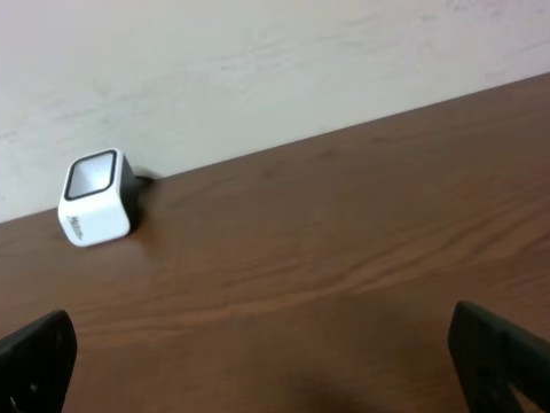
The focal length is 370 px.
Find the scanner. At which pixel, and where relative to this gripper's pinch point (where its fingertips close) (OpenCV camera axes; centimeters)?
[97,200], offset (-21.8, -4.2, 36.2)

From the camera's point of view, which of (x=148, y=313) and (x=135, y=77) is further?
(x=135, y=77)

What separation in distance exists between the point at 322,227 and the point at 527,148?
0.825ft

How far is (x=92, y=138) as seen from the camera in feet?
1.879

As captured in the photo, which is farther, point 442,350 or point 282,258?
point 282,258

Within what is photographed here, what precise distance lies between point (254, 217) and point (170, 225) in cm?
11.9

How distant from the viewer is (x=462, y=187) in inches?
15.64

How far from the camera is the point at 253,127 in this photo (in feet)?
1.936

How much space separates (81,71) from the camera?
52.3 centimetres

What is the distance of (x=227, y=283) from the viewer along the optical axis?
36.0 cm

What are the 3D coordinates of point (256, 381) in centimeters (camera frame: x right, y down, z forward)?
(-1.4, 12.5, 26.5)

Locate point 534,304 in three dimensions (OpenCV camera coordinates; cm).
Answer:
(18.0, 6.8, 26.7)

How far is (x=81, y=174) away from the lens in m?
0.498

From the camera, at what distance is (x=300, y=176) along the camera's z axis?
50.5cm

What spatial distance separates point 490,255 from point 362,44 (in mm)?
361

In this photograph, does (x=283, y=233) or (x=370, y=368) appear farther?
(x=283, y=233)

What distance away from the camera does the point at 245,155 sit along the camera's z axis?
0.608 meters

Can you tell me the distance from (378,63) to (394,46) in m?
0.031
